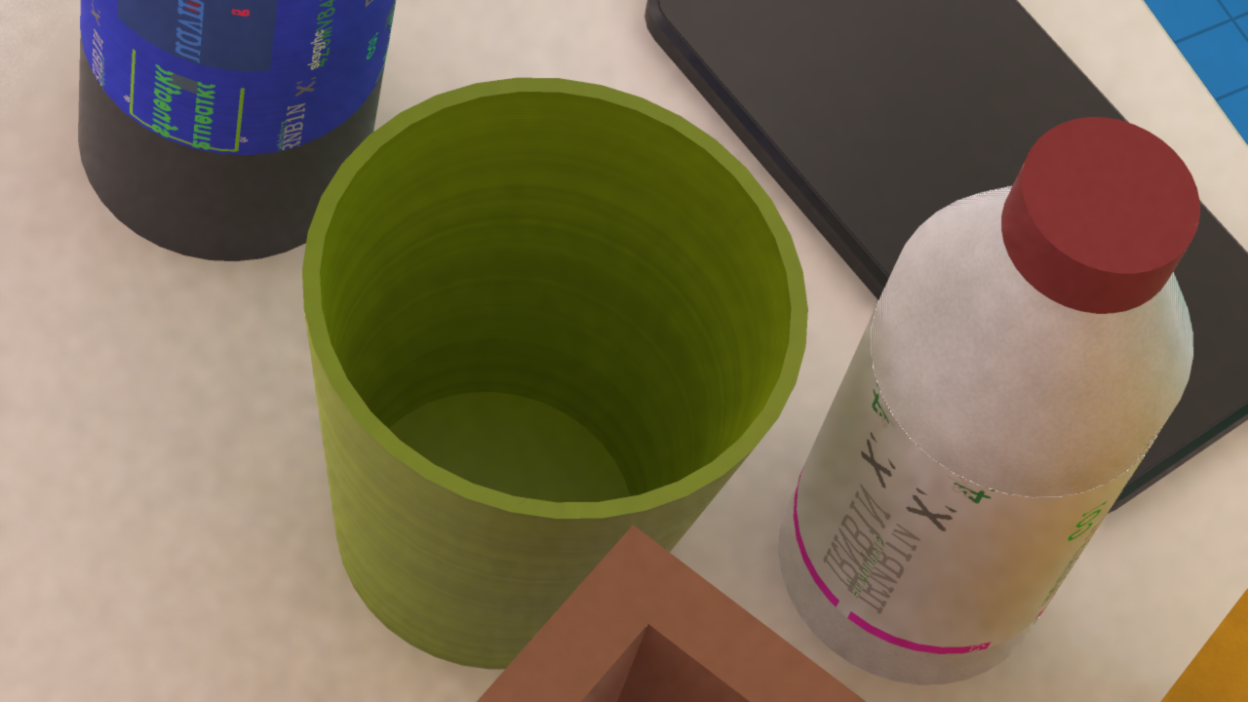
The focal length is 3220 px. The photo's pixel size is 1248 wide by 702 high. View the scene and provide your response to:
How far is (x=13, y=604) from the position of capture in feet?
1.987

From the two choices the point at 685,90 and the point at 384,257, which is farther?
the point at 685,90

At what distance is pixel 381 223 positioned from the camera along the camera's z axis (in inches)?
22.73

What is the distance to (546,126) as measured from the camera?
578 mm

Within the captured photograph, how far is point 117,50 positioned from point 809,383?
15.7 centimetres

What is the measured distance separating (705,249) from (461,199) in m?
0.046

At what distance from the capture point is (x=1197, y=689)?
0.506 m

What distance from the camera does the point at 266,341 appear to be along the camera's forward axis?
0.642m

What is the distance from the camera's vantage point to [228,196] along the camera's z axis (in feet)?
2.061

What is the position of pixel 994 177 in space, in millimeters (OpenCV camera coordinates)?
(78, -37, 680)

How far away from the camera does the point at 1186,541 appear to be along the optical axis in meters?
0.653

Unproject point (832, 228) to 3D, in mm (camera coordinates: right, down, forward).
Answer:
(43, -25, 669)

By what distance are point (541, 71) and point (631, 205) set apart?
0.102 meters

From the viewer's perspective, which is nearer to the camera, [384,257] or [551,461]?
[384,257]

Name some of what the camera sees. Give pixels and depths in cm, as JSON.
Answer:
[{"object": "bottle", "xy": [995, 407], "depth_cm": 54.2}]

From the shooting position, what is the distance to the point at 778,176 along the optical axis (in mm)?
677

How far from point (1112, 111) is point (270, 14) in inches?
8.09

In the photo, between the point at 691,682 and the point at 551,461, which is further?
the point at 551,461
